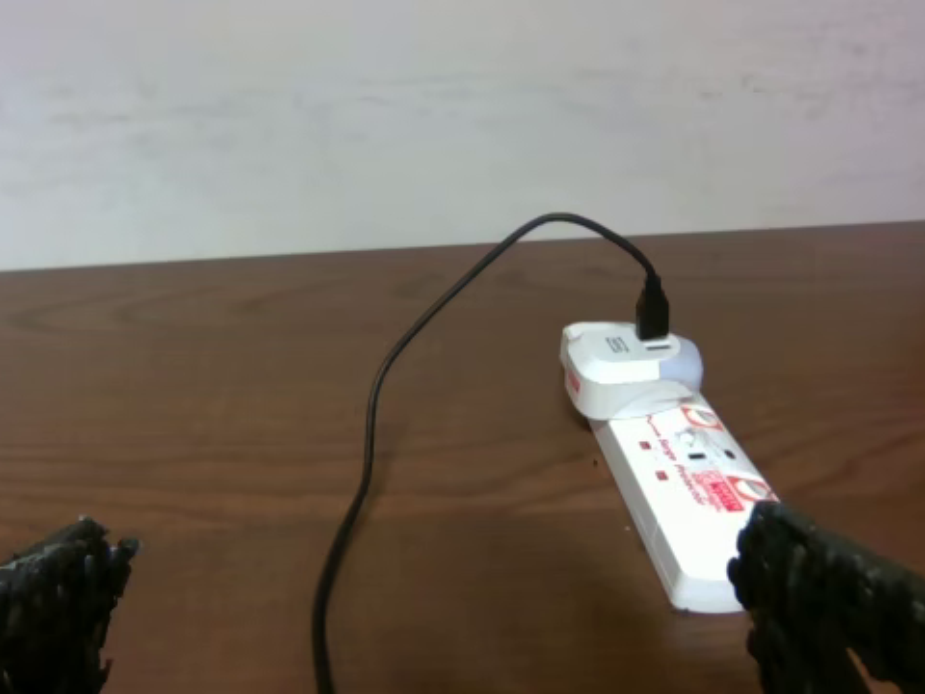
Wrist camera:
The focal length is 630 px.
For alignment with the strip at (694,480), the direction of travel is right.
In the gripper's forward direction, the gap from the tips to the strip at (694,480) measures 6.7 inches.
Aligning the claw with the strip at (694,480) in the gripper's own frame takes 5.3 inches to the right and 4.3 inches down.
